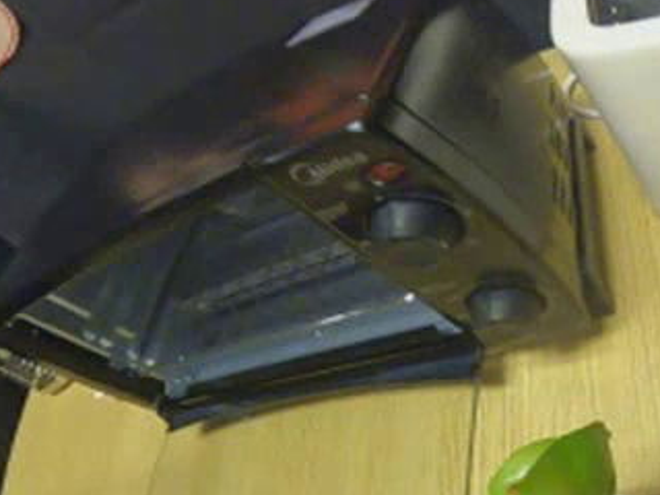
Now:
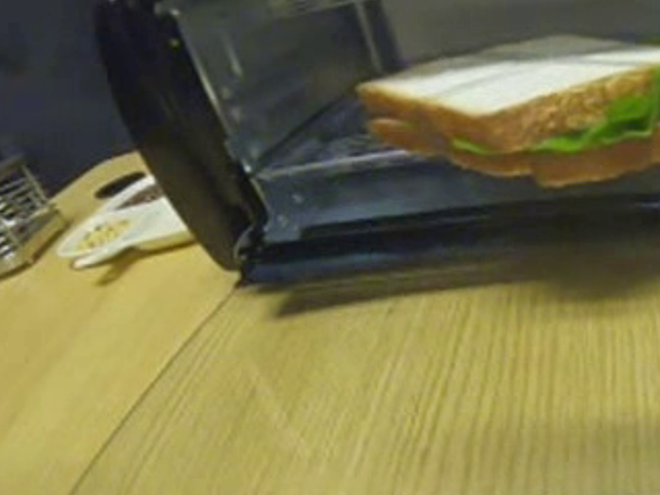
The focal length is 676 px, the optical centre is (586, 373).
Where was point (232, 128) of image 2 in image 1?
[108, 352]
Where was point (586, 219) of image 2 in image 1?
[308, 372]
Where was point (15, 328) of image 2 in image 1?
[73, 441]
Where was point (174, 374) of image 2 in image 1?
[154, 488]
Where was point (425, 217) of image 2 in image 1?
[234, 375]
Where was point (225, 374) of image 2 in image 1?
[188, 479]
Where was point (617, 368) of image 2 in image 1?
[326, 491]
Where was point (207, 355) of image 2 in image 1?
[167, 474]
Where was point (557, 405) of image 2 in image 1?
out of view
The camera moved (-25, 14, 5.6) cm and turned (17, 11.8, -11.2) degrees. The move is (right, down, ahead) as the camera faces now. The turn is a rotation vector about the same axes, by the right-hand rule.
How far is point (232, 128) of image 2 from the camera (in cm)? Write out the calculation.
In image 1: (108, 352)
Lens distortion: too large to triangulate
Depth: about 25.7 cm
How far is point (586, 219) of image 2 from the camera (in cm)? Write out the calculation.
In image 1: (308, 372)
Lens distortion: too large to triangulate
Depth: about 27.7 cm
